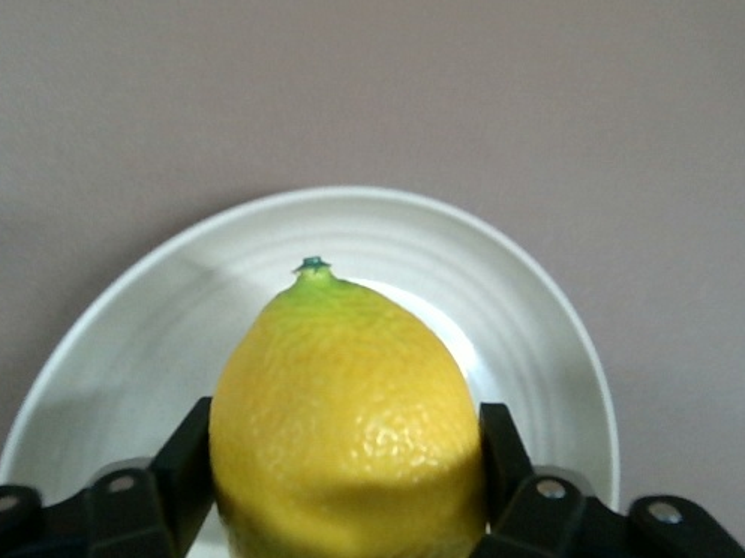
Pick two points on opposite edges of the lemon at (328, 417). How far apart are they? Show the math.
Actual size ≈ 5.9 cm
Opposite edges: (210, 417), (475, 417)
Size in the image = 475 - 210 = 265 px
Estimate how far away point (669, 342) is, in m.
0.261
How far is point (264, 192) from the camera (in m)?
0.201
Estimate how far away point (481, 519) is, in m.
0.125
